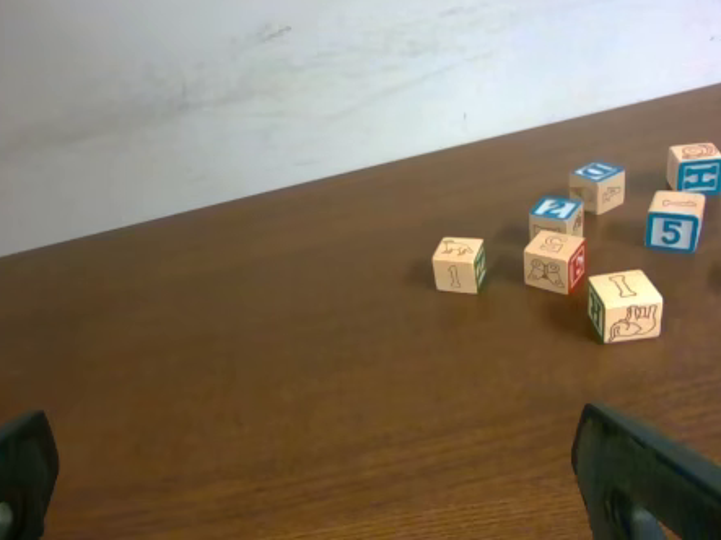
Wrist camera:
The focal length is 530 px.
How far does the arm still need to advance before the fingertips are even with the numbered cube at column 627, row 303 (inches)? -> About 7.2 inches, forward only.
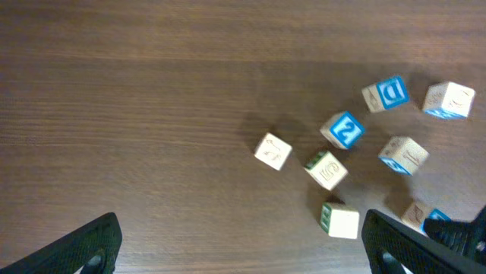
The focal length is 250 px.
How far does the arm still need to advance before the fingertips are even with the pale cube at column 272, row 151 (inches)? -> About 6.4 inches, forward only.
